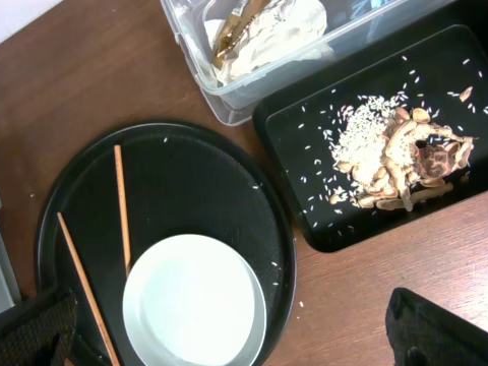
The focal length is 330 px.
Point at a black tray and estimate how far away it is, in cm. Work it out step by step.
Pixel: (461, 34)
Edge pixels: (375, 43), (446, 206)
Size in the image = √((446 − 375)² + (206 − 43)²) = 178 px
Physical size ≈ 19.6 cm
Depth = focal length × physical size ÷ size in the image = 330 × 19.6 ÷ 178 = 36.3 cm
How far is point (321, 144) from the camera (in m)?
0.395
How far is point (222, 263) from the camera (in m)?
0.412
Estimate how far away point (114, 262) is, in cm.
45.2
